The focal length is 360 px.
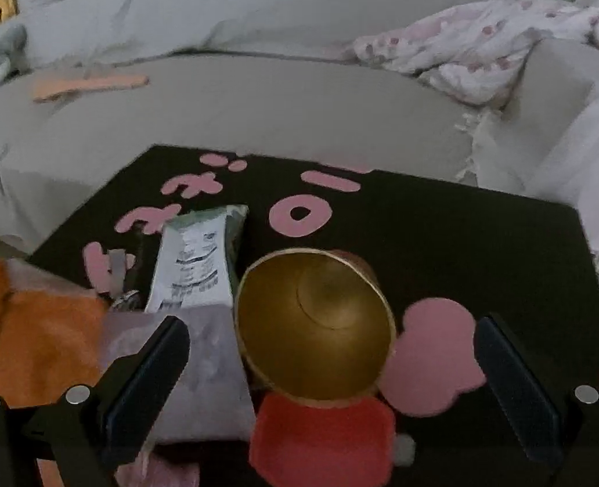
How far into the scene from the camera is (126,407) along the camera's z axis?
0.072m

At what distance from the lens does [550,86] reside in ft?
1.226

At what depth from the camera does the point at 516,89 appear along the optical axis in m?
0.532

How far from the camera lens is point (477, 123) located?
55.4cm

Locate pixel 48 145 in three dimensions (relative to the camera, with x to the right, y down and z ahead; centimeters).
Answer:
(-53.3, -19.1, 59.9)

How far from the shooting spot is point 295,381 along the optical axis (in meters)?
0.155

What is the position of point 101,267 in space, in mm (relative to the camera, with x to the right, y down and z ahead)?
(-180, 24, 291)

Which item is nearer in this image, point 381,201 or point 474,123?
point 381,201

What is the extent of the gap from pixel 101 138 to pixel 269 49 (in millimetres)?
514

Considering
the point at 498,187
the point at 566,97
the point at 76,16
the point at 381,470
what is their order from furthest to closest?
the point at 76,16
the point at 498,187
the point at 566,97
the point at 381,470

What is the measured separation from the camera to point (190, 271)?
0.220 meters

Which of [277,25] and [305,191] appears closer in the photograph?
[305,191]

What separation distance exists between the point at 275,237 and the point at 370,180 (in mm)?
121

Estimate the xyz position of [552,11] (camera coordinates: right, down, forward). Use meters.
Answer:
(0.446, -0.413, 0.421)

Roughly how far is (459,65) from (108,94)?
784 millimetres

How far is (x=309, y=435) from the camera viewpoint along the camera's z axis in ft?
0.501

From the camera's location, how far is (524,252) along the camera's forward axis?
262 millimetres

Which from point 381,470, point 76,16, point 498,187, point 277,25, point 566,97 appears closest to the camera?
point 381,470

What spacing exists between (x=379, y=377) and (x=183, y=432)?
0.103 m

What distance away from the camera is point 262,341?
0.156 m

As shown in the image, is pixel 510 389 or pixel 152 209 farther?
pixel 152 209

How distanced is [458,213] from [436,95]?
45.2cm

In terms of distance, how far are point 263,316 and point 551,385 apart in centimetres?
11.8
